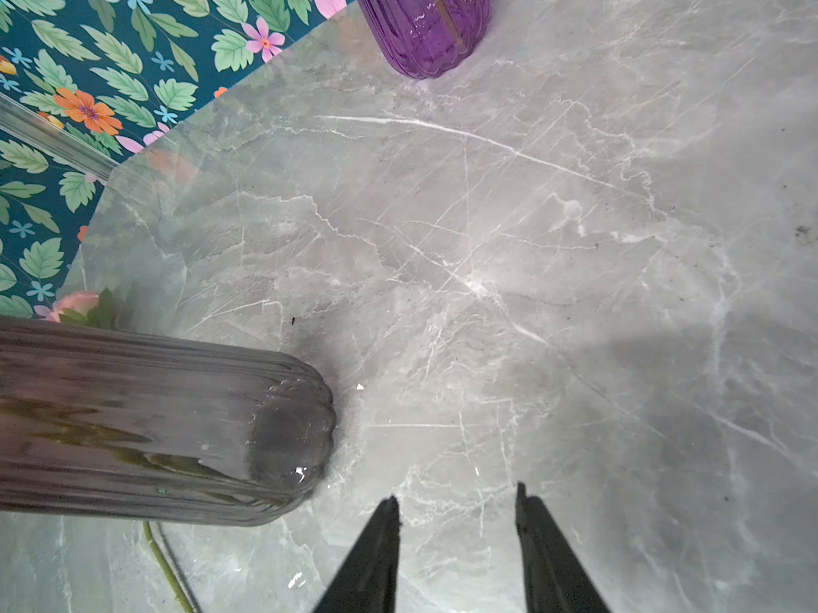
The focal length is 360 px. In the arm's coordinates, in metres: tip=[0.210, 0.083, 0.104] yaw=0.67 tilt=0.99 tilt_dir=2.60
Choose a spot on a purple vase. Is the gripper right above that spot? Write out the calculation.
Purple vase: at (427, 34)
Going straight down, the gripper lands at: (549, 501)
Offset right in the picture ≈ -0.055 m
Offset up in the picture ≈ 0.332 m
Picture right, in the arm's axes = (cos(yaw), sin(yaw)) = (cos(0.67), sin(0.67)) = (0.784, 0.621)
Picture up, in the arm's axes = (-sin(yaw), cos(yaw)) = (-0.621, 0.784)
Move = offset right * picture right + offset up * picture up = -0.055 * (0.784, 0.621) + 0.332 * (-0.621, 0.784) = (-0.249, 0.226) m
Target = tip + move = (0.210, 0.083) + (-0.249, 0.226) = (-0.039, 0.309) m
Distance to move = sqrt((-0.249)^2 + 0.226^2) = 0.336 m
Lined up (within 0.02 m)? 0.336 >= 0.02, so no
